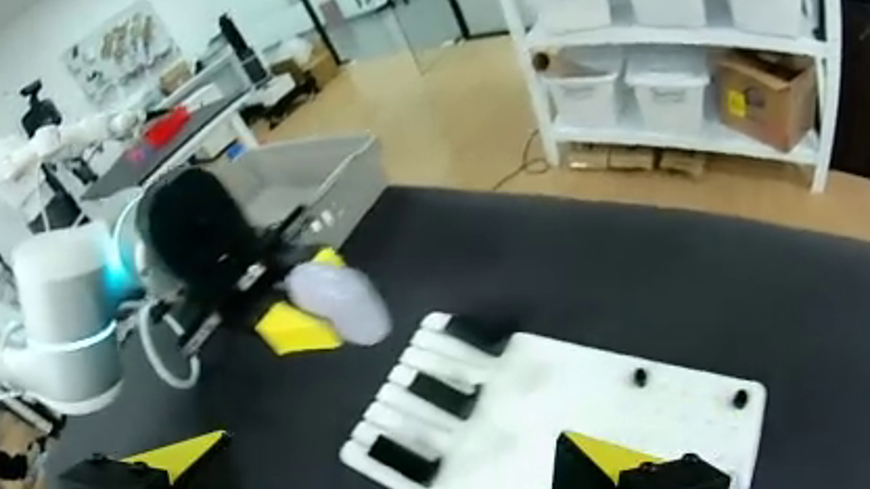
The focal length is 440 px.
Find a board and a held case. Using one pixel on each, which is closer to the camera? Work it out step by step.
Board: at (645, 404), depth ≈ 27.2 cm
Held case: at (335, 299), depth ≈ 21.5 cm
Depths: 21.5 < 27.2
Closer: held case
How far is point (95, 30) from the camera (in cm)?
281.3
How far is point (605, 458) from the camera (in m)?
0.09
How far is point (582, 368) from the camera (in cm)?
31.3
